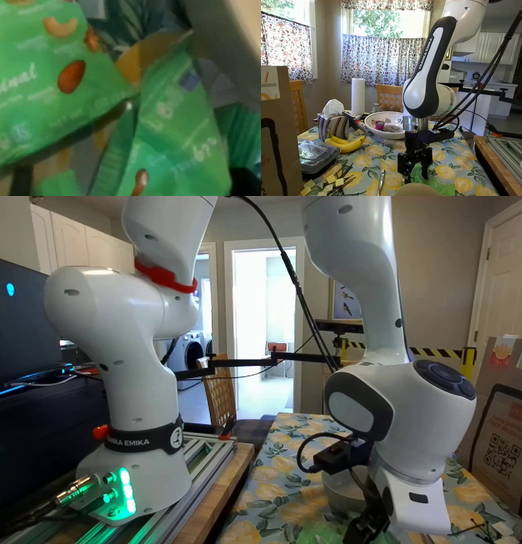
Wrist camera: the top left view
Question: depth of the flat green packet at <0, 59>
Answer in a sentence.
Answer: Its depth is about 15.0 centimetres.

Question: What's the depth to the crumpled green packet at <175, 176>? Answer in a sentence.
Answer: It's roughly 15.5 centimetres from the lens.

Question: How far from the flat green packet at <0, 59> is the grey bowl at <214, 21>? Tell me briefly.
Answer: Approximately 7.8 centimetres.

